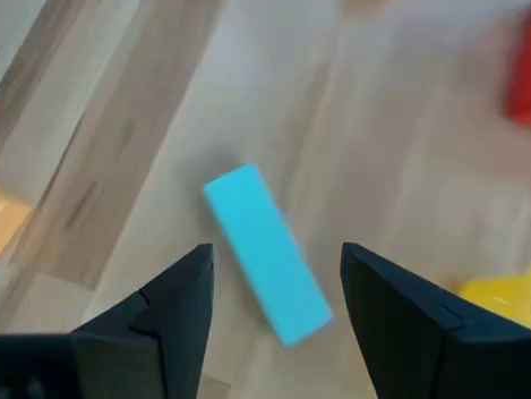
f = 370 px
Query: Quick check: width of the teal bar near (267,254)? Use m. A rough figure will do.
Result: roughly 0.03 meters
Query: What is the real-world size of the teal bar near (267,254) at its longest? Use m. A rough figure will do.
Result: roughly 0.09 meters
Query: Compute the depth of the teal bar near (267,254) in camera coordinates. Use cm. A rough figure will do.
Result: roughly 18 centimeters
